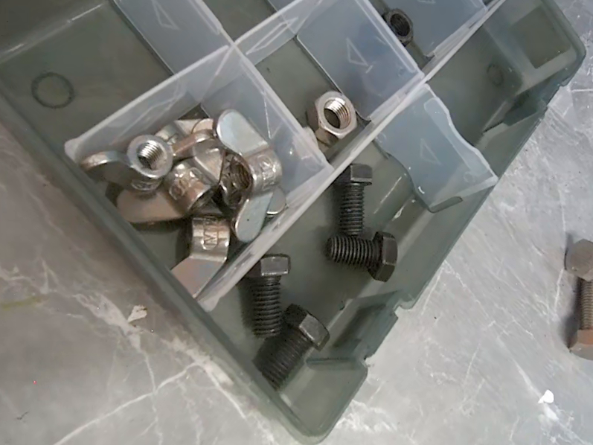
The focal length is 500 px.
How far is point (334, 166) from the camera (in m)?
0.212
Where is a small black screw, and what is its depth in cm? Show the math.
Location: (371, 254)
Edge pixels: (333, 236), (396, 262)
Size in pixels = sqrt((396 - 333)**2 + (262 - 236)**2) = 68 px
Actual size ~ 3.4 cm
Distance from the camera = focal length * actual size / size in pixels = 500 * 3.4 / 68 = 25.0 cm
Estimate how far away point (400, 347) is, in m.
0.272
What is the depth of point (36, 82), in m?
0.213
